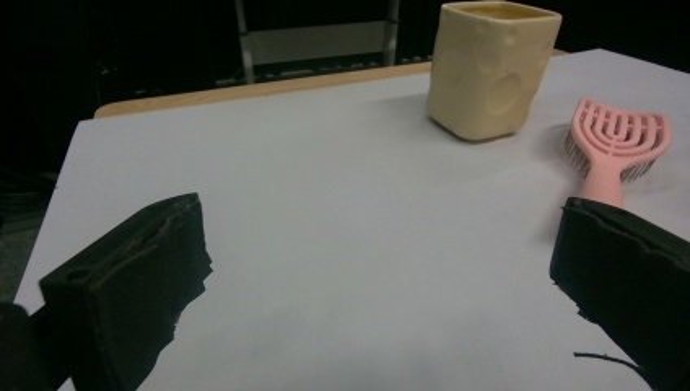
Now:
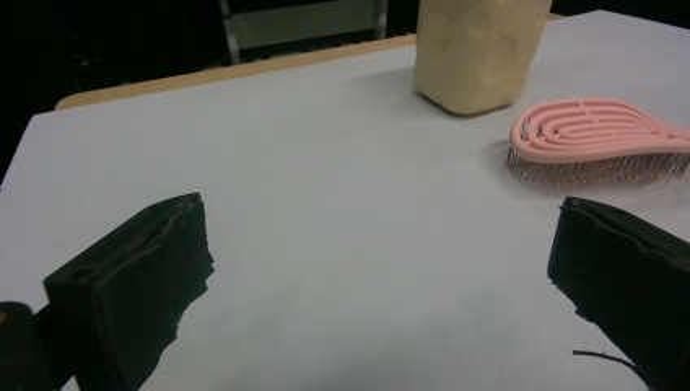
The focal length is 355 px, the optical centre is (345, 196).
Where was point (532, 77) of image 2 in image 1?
[535, 109]
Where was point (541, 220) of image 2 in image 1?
[539, 238]
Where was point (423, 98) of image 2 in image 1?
[435, 124]
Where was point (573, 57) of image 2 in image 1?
[573, 92]
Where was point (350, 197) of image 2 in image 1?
[369, 210]
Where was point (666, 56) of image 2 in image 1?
[658, 95]
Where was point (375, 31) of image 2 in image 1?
[384, 54]
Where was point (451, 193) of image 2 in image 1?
[460, 210]
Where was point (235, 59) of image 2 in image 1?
[248, 74]
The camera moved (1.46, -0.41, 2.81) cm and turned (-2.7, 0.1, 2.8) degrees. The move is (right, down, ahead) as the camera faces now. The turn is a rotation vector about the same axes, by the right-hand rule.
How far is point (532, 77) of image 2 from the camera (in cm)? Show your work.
Match in image 1: (535, 109)
Lens distortion: small
Without the rotation = (535, 109) rotated by (2.7, -0.1, -2.8) degrees = (532, 82)
Parallax in y = 82 - 77 = 5 px, too small to triangulate
Depth ≈ 37.9 cm
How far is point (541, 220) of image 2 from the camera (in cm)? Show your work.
Match in image 1: (539, 238)
Lens distortion: small
Without the rotation = (539, 238) rotated by (2.7, -0.1, -2.8) degrees = (539, 212)
Parallax in y = 212 - 220 = -8 px, too small to triangulate
Depth ≈ 21.4 cm
